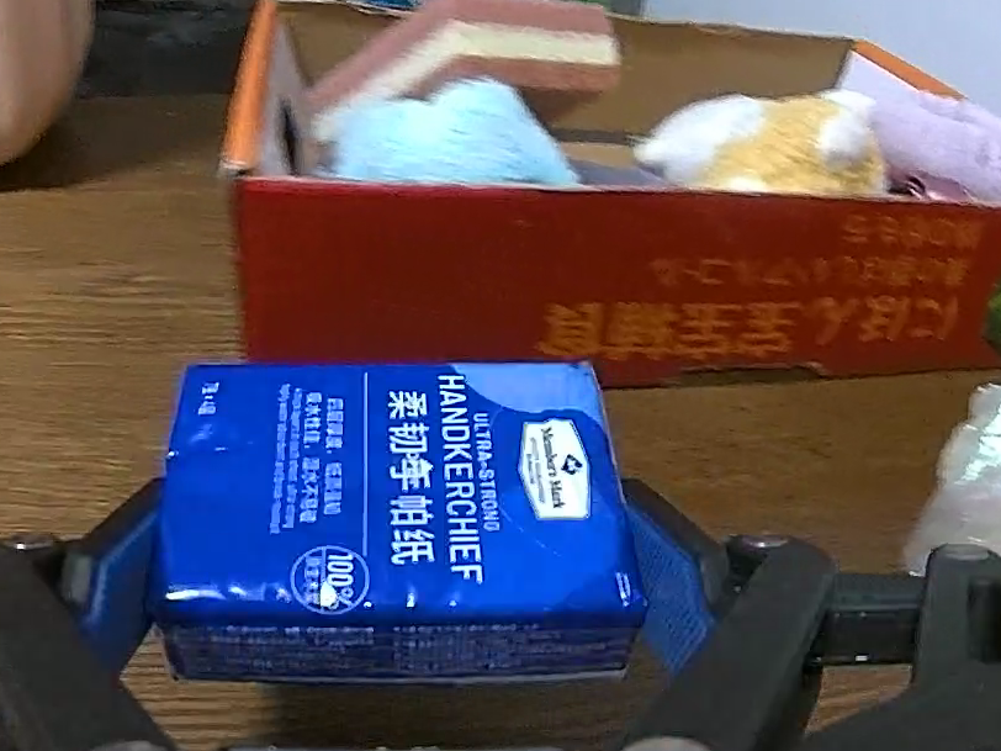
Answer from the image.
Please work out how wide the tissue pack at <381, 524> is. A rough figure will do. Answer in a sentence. The width across the tissue pack at <381, 524> works out to 70 millimeters.
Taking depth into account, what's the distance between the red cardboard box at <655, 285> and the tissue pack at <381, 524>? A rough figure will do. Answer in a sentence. Measured in 3D, the distance from the red cardboard box at <655, 285> to the tissue pack at <381, 524> is 157 millimeters.
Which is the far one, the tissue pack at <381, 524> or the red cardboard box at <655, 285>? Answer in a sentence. Out of the tissue pack at <381, 524> and the red cardboard box at <655, 285>, the one further from the camera is the red cardboard box.
